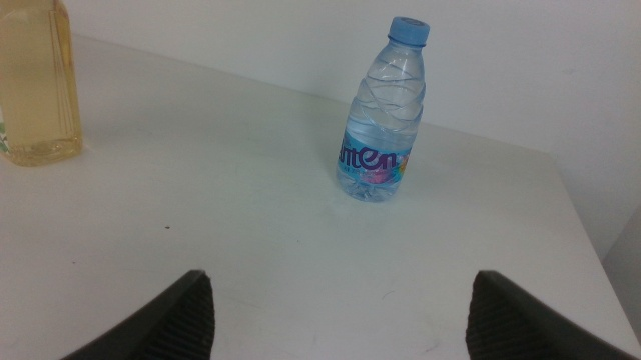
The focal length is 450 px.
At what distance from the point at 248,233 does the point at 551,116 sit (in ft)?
1.427

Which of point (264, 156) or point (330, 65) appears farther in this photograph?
point (330, 65)

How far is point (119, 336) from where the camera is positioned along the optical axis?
0.266 ft

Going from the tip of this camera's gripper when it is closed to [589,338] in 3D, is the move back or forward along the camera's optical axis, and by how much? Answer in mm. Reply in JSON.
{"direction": "back", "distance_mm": 36}

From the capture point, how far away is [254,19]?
605 mm

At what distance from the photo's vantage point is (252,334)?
11.22 inches

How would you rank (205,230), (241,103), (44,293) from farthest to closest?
(241,103) → (205,230) → (44,293)

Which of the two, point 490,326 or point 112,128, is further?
point 112,128

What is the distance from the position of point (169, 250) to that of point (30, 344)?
103 mm

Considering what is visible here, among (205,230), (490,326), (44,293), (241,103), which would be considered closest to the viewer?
(490,326)

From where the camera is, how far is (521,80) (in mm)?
570

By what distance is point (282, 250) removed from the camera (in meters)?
0.355

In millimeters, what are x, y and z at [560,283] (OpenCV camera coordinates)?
(203, 88, 385)

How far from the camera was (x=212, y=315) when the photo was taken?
0.117 m

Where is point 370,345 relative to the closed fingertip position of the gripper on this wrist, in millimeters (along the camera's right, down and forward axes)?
(26, 76, 176)

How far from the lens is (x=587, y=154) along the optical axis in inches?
23.59

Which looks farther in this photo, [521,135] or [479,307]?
[521,135]

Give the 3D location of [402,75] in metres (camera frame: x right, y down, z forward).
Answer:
(0.066, -0.085, 0.369)

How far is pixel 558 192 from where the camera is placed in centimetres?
52.4

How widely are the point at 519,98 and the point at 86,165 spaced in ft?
1.650

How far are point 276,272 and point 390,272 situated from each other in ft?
0.295

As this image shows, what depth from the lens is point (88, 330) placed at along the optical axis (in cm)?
26.7

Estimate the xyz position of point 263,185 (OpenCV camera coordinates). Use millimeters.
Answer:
(-53, 6, 425)

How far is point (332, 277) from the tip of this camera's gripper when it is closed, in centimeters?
22.5

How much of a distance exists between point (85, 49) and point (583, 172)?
2.273ft

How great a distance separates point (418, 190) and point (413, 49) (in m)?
0.160

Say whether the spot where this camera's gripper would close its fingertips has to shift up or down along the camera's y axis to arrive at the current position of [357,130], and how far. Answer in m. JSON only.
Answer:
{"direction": "up", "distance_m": 0.075}
